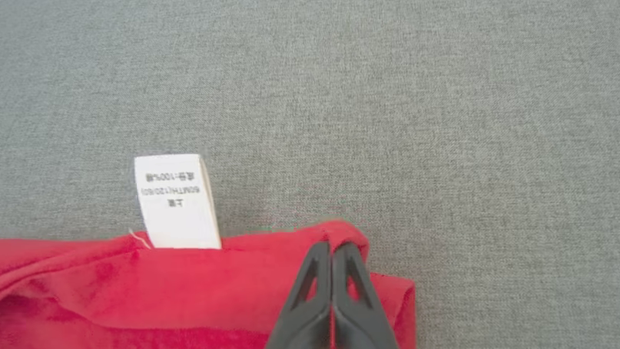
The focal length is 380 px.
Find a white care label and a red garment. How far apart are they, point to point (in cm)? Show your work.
White care label: at (170, 174), depth ≈ 11.8 cm
Red garment: at (101, 335), depth ≈ 15.6 cm
Gap across the image ≈ 7.9 cm
Depth gap = 15.6 - 11.8 = 3.8 cm
Straight-line distance = √(gap across the image² + depth gap²) = √(7.9² + 3.8²) = 8.8 cm
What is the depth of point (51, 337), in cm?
15.9
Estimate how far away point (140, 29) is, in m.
0.232
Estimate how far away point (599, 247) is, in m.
0.146
